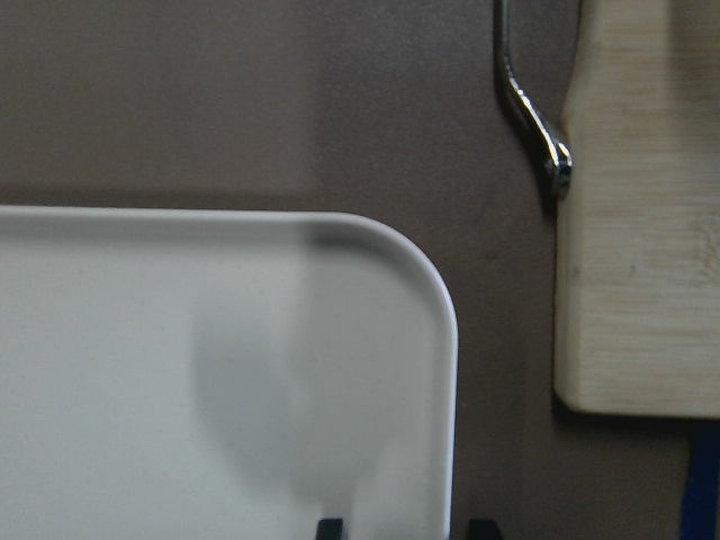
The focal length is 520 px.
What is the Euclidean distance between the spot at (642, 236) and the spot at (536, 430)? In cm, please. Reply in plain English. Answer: The vector from the spot at (642, 236) to the spot at (536, 430) has a length of 6.1 centimeters.
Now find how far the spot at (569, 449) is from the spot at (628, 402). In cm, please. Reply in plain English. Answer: The distance separating the spot at (628, 402) and the spot at (569, 449) is roughly 2.4 centimeters.
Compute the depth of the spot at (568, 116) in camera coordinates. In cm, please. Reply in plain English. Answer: Looking through the camera, the spot at (568, 116) is about 13.8 centimeters away.
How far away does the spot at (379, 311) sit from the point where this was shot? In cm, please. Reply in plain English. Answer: Along the camera's viewing axis, the spot at (379, 311) is 15.3 centimeters out.
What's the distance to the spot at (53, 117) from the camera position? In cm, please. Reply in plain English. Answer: The camera sees the spot at (53, 117) at a depth of 16.2 centimeters.
